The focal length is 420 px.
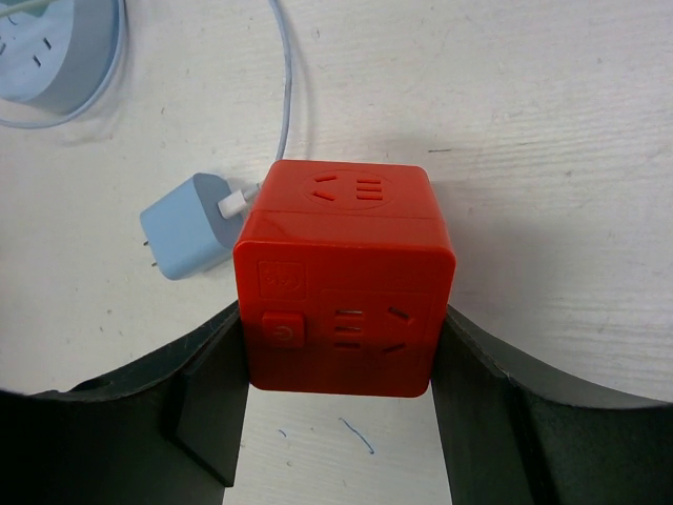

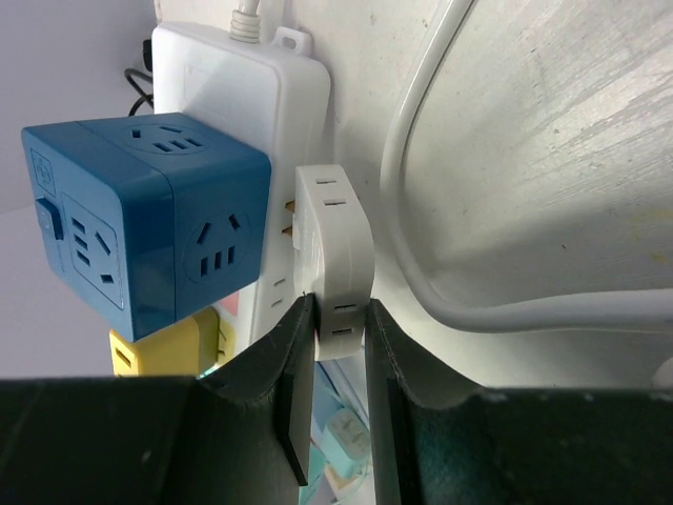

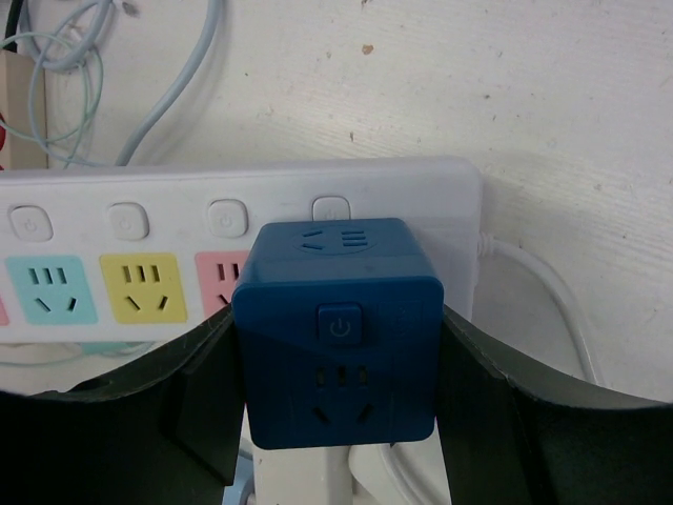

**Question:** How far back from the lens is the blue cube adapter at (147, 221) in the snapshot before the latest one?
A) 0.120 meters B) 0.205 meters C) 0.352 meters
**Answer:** A

